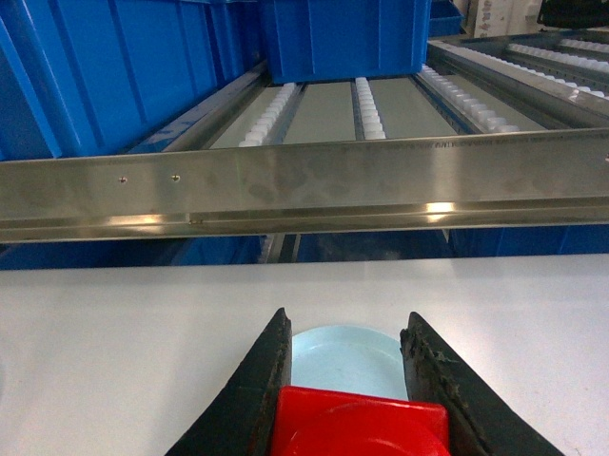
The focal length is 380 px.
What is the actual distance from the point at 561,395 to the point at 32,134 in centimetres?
55.0

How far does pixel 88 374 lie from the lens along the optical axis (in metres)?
0.39

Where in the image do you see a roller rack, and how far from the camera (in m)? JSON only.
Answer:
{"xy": [366, 105], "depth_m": 0.594}

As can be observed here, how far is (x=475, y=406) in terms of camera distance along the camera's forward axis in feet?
0.21

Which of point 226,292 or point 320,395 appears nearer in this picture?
point 320,395

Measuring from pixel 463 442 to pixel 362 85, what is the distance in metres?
0.74

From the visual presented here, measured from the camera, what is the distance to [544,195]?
14.44 inches

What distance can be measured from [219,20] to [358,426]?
827 mm

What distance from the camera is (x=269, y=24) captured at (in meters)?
0.76

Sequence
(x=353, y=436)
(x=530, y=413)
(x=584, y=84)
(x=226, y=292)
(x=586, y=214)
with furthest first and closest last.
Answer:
1. (x=584, y=84)
2. (x=226, y=292)
3. (x=586, y=214)
4. (x=530, y=413)
5. (x=353, y=436)

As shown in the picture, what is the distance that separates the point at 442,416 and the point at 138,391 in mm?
380

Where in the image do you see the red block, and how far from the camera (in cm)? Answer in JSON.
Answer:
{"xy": [362, 428], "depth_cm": 6.5}

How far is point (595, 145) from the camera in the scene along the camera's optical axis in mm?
337

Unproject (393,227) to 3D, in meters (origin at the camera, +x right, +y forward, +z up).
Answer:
(0.086, 0.393, 0.009)

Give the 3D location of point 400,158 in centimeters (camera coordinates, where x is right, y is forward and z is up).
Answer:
(8.4, 35.3, 7.3)

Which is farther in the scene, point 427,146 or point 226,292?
point 226,292

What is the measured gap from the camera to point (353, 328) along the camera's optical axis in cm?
38.7

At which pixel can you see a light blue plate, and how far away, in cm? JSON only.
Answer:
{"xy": [347, 356], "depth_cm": 38.0}

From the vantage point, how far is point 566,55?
837mm

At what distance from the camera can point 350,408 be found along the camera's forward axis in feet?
0.23
